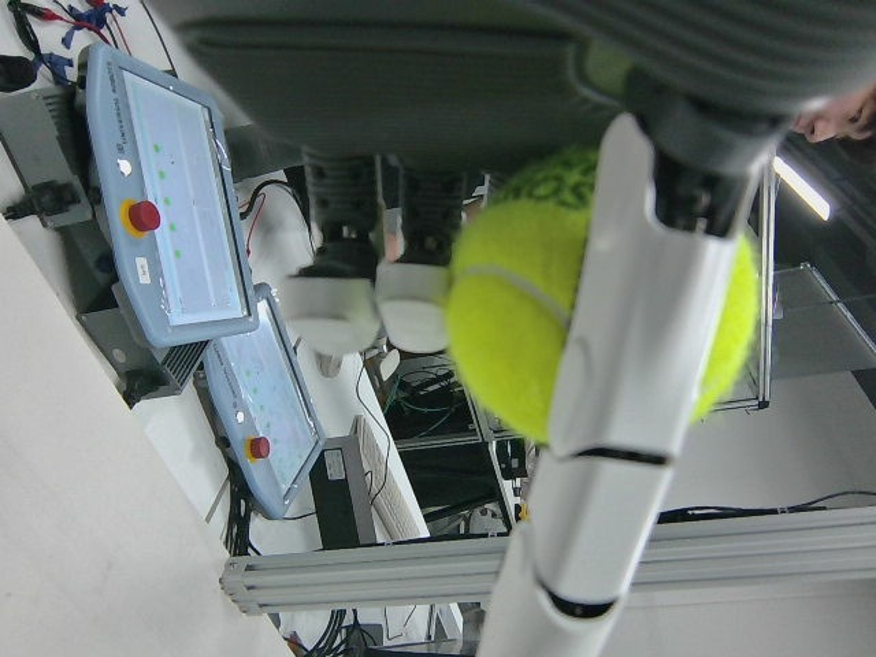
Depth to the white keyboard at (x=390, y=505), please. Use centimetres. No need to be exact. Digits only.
147
